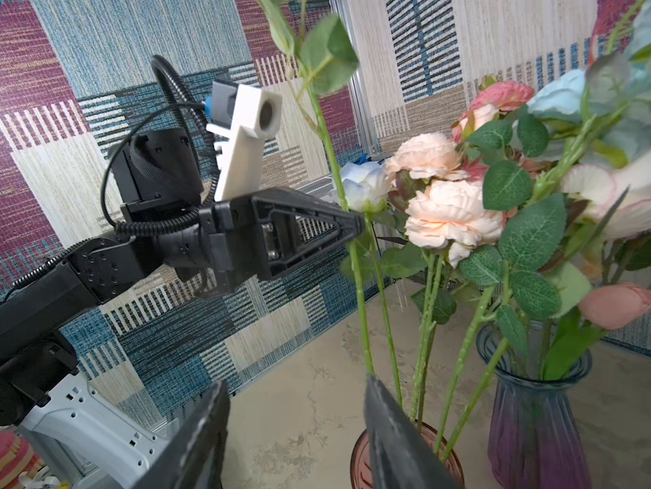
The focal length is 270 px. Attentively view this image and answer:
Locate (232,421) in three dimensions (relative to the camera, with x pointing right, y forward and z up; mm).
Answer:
(-216, 620, -383)

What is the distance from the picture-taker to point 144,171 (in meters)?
0.215

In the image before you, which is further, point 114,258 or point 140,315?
point 140,315

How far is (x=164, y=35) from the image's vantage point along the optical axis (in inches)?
22.16

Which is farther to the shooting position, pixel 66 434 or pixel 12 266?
pixel 12 266

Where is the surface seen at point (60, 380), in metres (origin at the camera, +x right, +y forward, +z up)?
(-0.311, 0.291, -0.149)

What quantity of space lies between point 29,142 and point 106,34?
0.251 metres

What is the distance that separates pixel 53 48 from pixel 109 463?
676 millimetres

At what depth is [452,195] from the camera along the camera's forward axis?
226 millimetres

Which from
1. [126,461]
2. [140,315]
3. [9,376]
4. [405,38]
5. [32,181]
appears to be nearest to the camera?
[9,376]

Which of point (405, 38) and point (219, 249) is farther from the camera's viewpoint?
point (405, 38)

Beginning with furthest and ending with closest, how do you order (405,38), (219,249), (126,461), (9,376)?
(405,38)
(126,461)
(9,376)
(219,249)

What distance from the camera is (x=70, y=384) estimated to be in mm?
302

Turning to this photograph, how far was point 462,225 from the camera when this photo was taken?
0.761ft

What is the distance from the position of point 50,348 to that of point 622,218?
523 millimetres

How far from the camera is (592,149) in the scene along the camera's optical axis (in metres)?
0.202

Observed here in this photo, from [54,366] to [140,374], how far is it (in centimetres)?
42.4

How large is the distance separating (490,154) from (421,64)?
1.800 feet

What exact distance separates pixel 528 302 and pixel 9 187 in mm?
799

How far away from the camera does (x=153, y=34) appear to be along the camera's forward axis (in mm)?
551

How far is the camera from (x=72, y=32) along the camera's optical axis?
0.481 metres

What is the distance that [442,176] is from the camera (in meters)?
0.250

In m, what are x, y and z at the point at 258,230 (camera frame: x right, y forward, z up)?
(-0.052, 0.204, 0.010)
